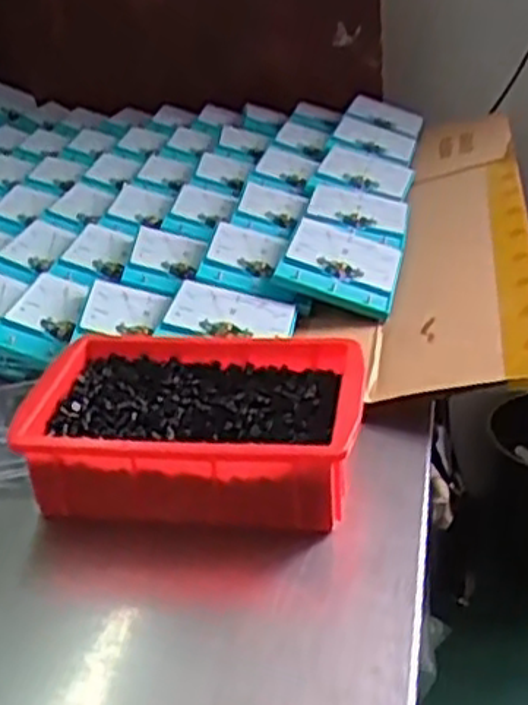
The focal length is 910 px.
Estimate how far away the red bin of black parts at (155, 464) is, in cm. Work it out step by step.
Opposite edges: (13, 417), (358, 435)
Real span ~ 22.2 cm
Apparent span = sqrt((358 - 13)**2 + (435 - 417)**2) = 345 px
Depth = focal length * real span / apparent span = 910 * 22.2 / 345 = 58.6 cm
